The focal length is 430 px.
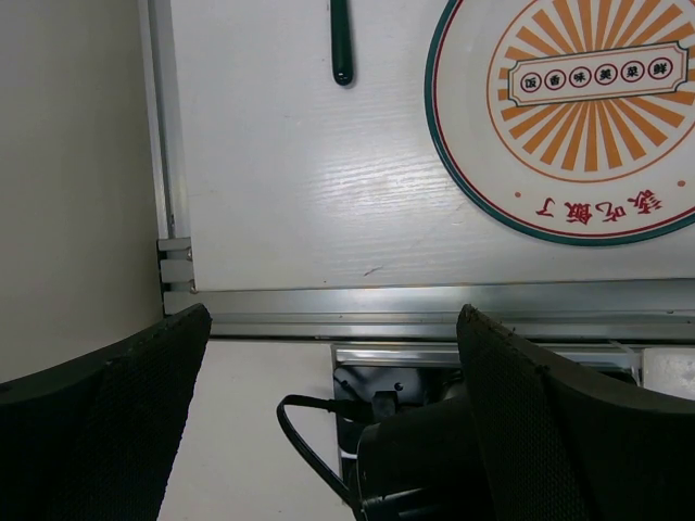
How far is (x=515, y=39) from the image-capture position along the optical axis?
10.64 inches

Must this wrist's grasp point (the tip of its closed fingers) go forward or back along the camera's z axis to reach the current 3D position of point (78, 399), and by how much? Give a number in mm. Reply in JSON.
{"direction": "back", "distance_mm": 70}

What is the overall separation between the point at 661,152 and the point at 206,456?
1.334 ft

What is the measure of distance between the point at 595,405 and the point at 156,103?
1.298 feet

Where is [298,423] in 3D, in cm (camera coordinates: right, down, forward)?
(-4.0, 12.8, 34.1)

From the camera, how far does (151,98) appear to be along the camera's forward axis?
36.8 cm

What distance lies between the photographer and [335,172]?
1.030 ft

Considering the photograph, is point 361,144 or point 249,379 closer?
point 361,144

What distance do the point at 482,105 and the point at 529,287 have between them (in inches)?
4.88

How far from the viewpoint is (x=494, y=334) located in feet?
0.375

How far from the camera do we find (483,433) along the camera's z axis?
0.121 metres

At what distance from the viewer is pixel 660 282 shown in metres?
0.260

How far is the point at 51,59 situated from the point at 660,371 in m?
0.473

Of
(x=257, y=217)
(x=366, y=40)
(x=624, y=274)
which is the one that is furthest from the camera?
(x=257, y=217)

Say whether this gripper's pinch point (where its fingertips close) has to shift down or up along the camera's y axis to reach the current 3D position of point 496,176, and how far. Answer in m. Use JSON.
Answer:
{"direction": "up", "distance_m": 0.075}

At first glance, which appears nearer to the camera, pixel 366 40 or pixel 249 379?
pixel 366 40

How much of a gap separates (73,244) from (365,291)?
0.232 meters

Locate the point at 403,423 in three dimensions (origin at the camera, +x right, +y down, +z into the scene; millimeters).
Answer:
(25, 72, 193)

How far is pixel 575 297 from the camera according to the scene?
275 mm

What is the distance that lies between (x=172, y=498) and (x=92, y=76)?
376 millimetres

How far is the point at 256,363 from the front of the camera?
1.125ft

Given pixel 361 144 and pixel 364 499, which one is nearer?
pixel 364 499

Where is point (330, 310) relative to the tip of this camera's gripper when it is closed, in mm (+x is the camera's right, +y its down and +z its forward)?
(-7, 19, 178)

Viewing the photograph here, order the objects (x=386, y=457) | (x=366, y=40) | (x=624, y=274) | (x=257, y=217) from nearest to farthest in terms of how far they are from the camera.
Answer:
1. (x=386, y=457)
2. (x=624, y=274)
3. (x=366, y=40)
4. (x=257, y=217)

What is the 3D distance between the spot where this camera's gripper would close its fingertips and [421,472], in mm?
82

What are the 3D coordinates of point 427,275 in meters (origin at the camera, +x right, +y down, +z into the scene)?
(0.056, 0.007, 0.302)

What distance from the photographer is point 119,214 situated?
375 millimetres
